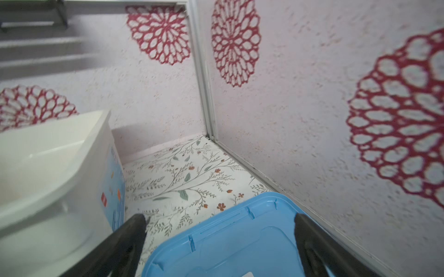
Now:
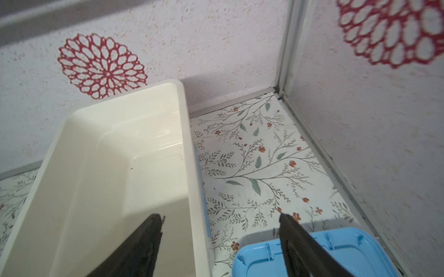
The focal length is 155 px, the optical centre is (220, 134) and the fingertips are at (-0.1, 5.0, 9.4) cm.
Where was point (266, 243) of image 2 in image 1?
[189, 235]
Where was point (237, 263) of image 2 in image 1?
[153, 270]
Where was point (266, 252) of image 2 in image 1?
[189, 245]
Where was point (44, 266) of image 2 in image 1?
out of view
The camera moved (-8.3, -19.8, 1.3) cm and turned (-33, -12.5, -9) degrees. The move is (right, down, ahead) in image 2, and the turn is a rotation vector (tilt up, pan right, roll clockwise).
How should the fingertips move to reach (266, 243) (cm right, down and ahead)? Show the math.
Same point in image 1: (189, 235)
Lens distortion: small
Without the rotation = (189, 235) rotated by (33, 12.5, 9) degrees = (220, 131)
Shift in y = 131 − 243 = -112 px
Pixels from centre = 131 − 134 = -3 px
Depth = (focal length × move down − pixels from centre × move ahead) ÷ shift = (155 × (-19.8) − (-3) × 1.3) ÷ (-112) = (-3069 − (-3.9)) ÷ (-112) = -3065.1 ÷ (-112) = 27.4 cm
Right of the camera ≈ 8.2 cm
Down from the camera ≈ 18.0 cm
From the fingertips = (right, down, depth) − fingertips = (8.2, 18.0, 27.4) − (-0.1, 5.0, 9.4) = (8.3, 13.0, 18.0) cm
If I closed now, would that point be between the fingertips? no
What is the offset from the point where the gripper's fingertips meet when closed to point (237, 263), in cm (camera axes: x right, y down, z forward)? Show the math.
Same point in image 1: (153, 270)
Lens distortion: small
Without the rotation = (153, 270) rotated by (33, 12.5, 9) degrees = (192, 147)
Shift in y = 147 − 263 = -116 px
Pixels from centre = 147 − 134 = 13 px
Depth = (focal length × move down − pixels from centre × move ahead) ÷ shift = (155 × (-19.8) − 13 × 1.3) ÷ (-116) = (-3069 − 16.9) ÷ (-116) = -3085.9 ÷ (-116) = 26.6 cm
Right of the camera ≈ 2.9 cm
Down from the camera ≈ 20.8 cm
From the fingertips = (right, down, depth) − fingertips = (2.9, 20.8, 26.6) − (-0.1, 5.0, 9.4) = (3.0, 15.8, 17.2) cm
If I closed now, would that point be between the fingertips? no
